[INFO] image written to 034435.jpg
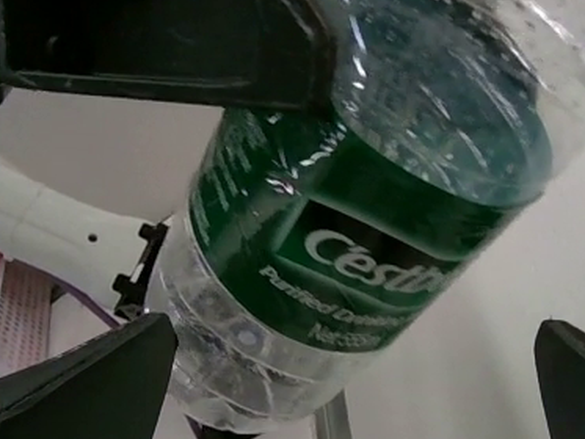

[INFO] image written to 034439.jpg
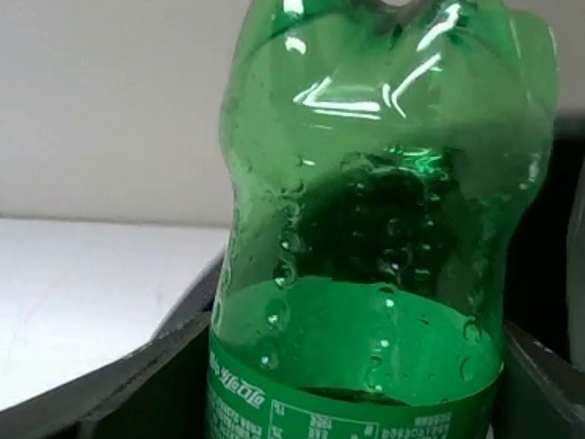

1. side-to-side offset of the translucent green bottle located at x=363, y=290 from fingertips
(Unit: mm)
4 millimetres right
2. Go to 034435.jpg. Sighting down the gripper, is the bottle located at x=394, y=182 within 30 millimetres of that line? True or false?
false
